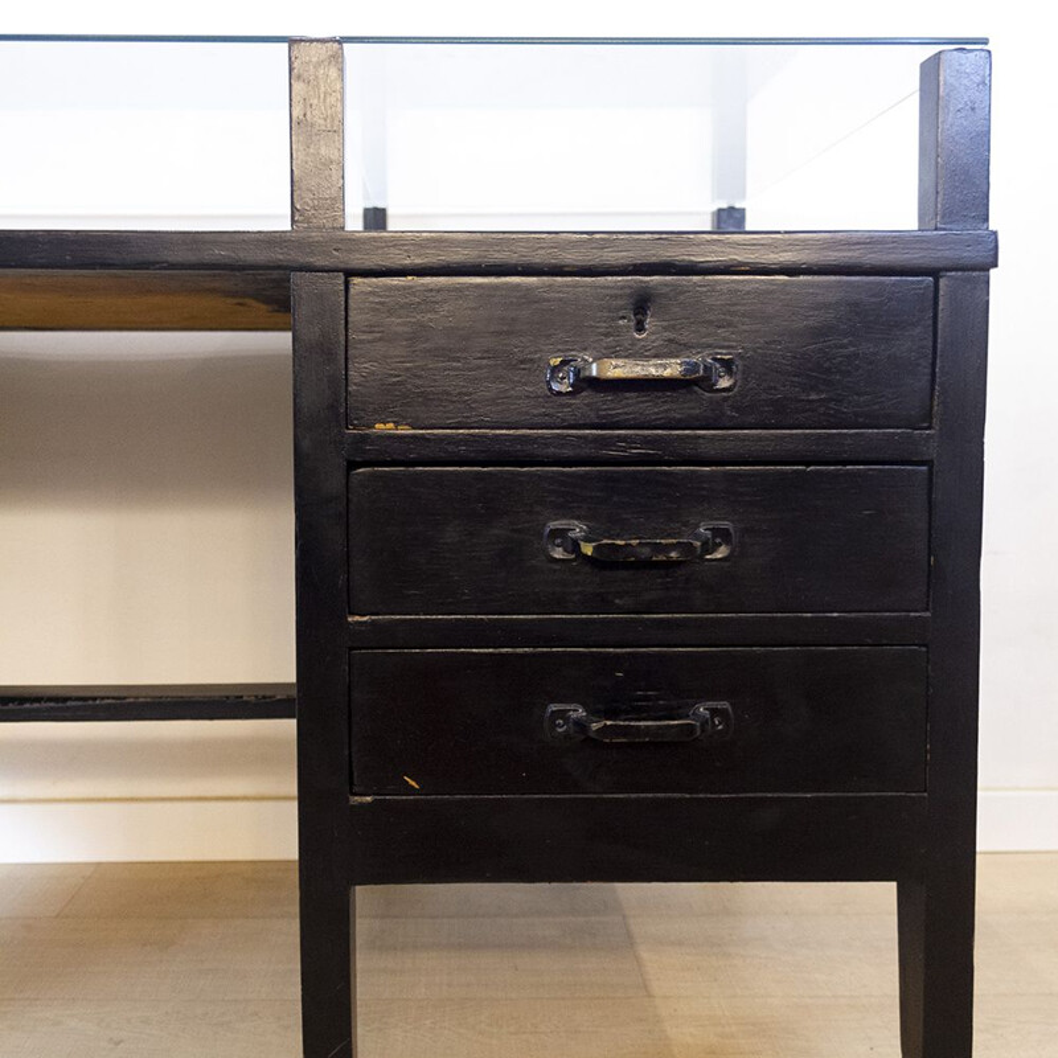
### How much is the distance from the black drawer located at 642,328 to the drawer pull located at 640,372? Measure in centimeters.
3.1 cm

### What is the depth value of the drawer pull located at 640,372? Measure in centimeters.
96.2 cm

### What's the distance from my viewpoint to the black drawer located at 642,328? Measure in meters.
0.974 m

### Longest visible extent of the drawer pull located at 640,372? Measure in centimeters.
11.5 cm

